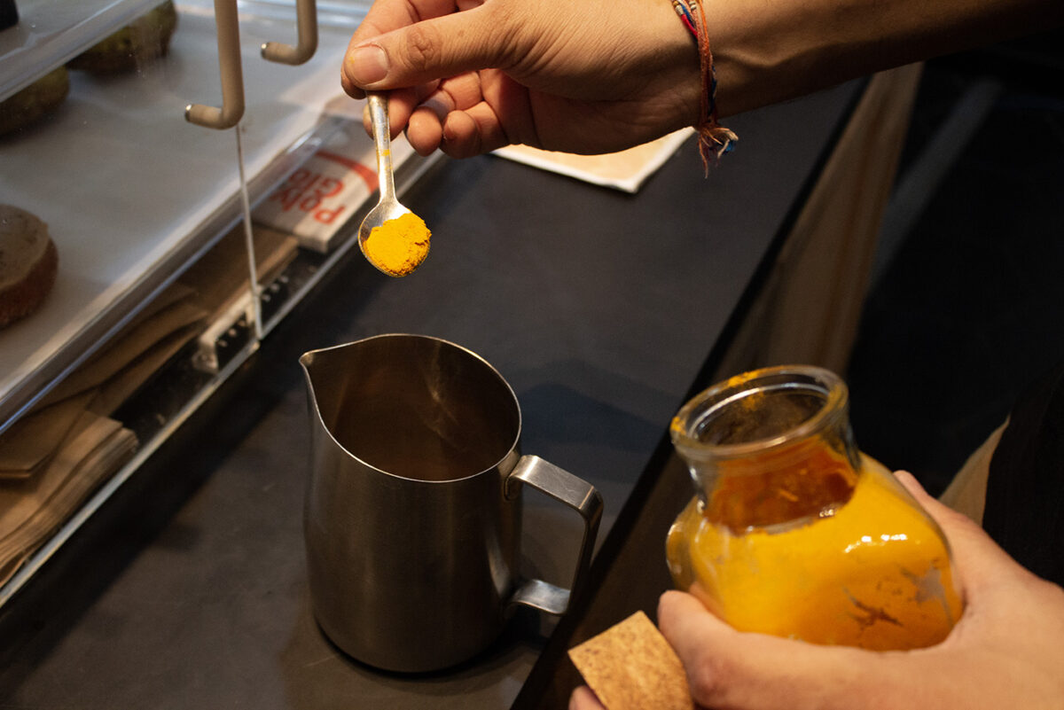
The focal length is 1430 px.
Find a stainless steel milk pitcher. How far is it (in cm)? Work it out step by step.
Location: (421, 501)
Opposite edges: (395, 335), (443, 667)
Apparent size = sqrt((443 - 395)**2 + (667 - 335)**2) = 335 px
Actual size ~ 13.0 cm
Depth = focal length * actual size / apparent size = 1430 * 13.0 / 335 = 55.5 cm
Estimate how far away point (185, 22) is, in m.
0.654
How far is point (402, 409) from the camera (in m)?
0.589
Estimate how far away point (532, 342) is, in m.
0.736
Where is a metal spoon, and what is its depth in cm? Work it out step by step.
Location: (382, 175)
Opposite edges: (379, 270), (382, 94)
Apparent size = sqrt((382 - 379)**2 + (270 - 94)**2) = 176 px
Actual size ~ 7.3 cm
Depth = focal length * actual size / apparent size = 1430 * 7.3 / 176 = 59.3 cm
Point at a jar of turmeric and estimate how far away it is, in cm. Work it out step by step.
Location: (802, 521)
Opposite edges: (692, 400), (921, 644)
Apparent size = sqrt((921 - 692)**2 + (644 - 400)**2) = 335 px
Actual size ~ 10.9 cm
Depth = focal length * actual size / apparent size = 1430 * 10.9 / 335 = 46.5 cm
